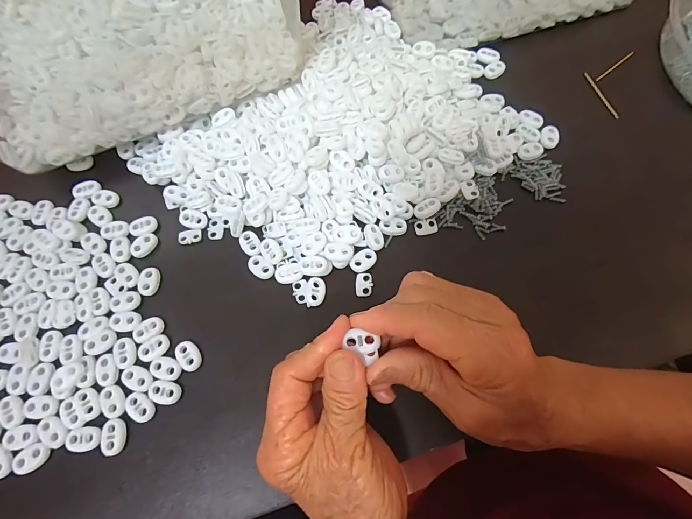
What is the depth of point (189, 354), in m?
0.269
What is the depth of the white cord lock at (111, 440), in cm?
25.0
